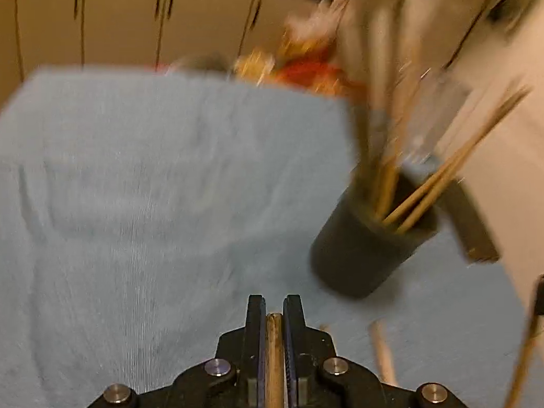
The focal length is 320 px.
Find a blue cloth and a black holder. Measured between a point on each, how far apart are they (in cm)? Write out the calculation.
Blue cloth: pixel (111, 227), depth ≈ 24.5 cm
Black holder: pixel (354, 251), depth ≈ 21.7 cm
Difference in the image plane ≈ 19.2 cm
Depth difference = 24.5 − 21.7 = 2.8 cm
Distance = √(difference in the image plane² + depth difference²) = √(19.2² + 2.8²) = 19.4 cm
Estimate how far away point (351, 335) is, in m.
0.245
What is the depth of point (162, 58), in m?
1.240
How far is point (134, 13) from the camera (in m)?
1.034
